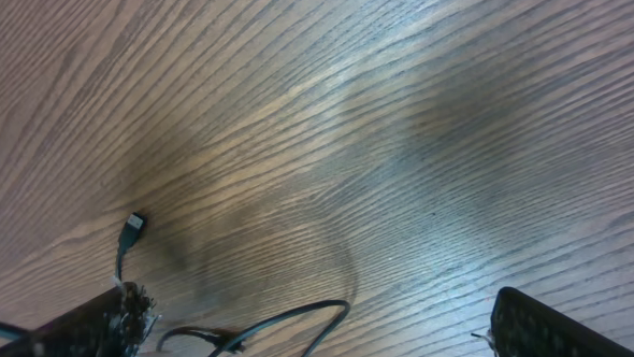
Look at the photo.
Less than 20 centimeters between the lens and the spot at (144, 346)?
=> Nope.
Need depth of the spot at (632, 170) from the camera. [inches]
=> Roughly 7.6 inches.
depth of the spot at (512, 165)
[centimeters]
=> Close to 21.3 centimeters.
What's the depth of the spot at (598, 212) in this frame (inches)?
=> Its depth is about 8.1 inches.
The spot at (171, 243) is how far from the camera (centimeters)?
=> The depth is 31.8 centimeters.
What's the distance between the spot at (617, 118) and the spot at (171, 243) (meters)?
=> Roughly 0.338 meters in a straight line.
